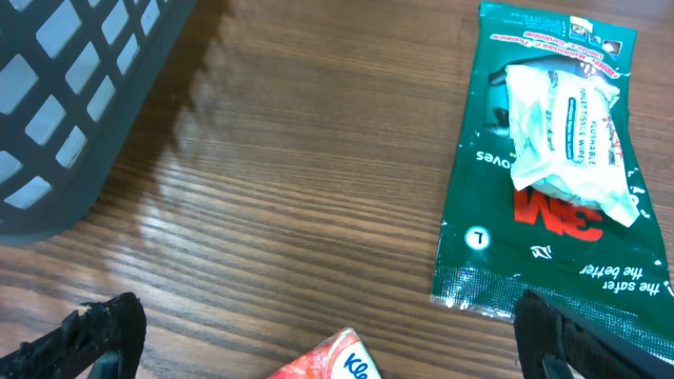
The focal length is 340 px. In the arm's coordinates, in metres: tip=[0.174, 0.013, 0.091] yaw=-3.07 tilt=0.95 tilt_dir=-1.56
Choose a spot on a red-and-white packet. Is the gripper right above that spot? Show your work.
Red-and-white packet: pixel (338, 361)
Going straight down, the gripper lands at: (318, 340)
Gap right in the image ≈ 0.009 m
Gap up in the image ≈ -0.011 m
Image right, in the arm's axes = (cos(yaw), sin(yaw)) = (cos(-3.07), sin(-3.07)) = (-0.997, -0.072)
Image up, in the arm's axes = (-sin(yaw), cos(yaw)) = (0.072, -0.997)
Move = gap right × image right + gap up × image up = 0.009 × (-0.997, -0.072) + (-0.011) × (0.072, -0.997) = (-0.010, 0.010) m
Target = tip + move = (0.174, 0.013) + (-0.010, 0.010) = (0.164, 0.023) m
Length of the move = √((-0.010)² + 0.010²) = 0.014 m
Lined up (within 0.02 m)? 0.014 < 0.02, so yes
